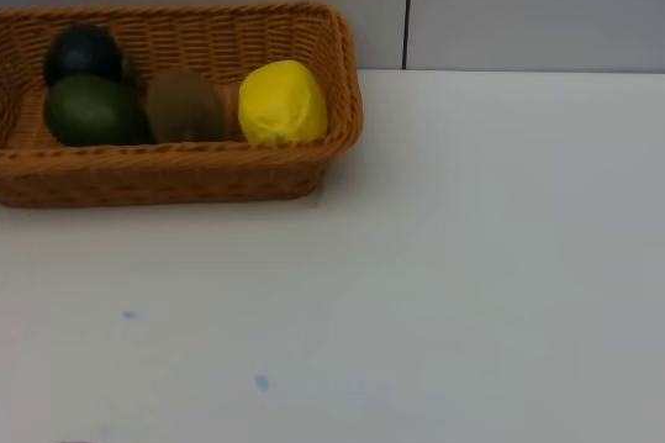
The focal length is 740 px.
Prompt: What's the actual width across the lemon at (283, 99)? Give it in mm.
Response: 55 mm

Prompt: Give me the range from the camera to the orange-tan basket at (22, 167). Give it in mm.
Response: 420 mm

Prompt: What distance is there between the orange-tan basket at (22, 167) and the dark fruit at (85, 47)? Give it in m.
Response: 0.122 m

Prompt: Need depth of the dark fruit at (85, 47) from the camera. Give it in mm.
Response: 499 mm

